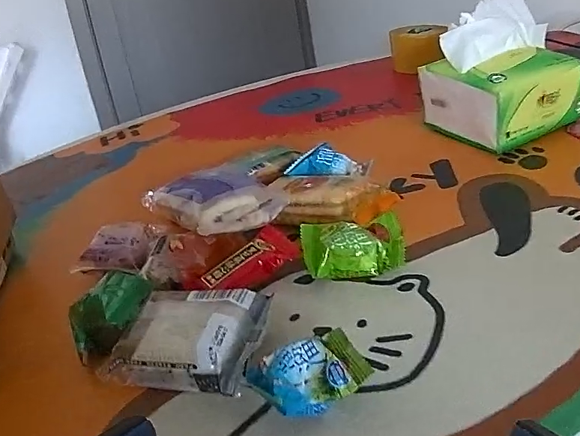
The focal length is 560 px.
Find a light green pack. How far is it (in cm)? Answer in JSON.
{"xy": [350, 247], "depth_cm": 31.5}
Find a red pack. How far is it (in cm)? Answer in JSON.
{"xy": [249, 262], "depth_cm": 32.3}
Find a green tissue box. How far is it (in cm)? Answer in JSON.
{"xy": [507, 93], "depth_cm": 40.4}
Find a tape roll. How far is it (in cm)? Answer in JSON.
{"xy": [414, 44], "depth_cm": 63.3}
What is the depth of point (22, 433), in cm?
26.0
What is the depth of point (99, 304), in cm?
27.8
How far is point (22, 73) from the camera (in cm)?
167.5
